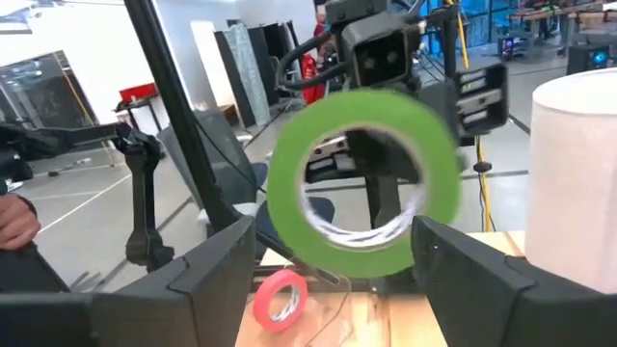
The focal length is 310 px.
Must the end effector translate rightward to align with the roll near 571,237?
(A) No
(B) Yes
B
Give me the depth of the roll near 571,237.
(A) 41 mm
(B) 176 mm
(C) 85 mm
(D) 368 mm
D
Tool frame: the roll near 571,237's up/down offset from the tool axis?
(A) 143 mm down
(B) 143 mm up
A
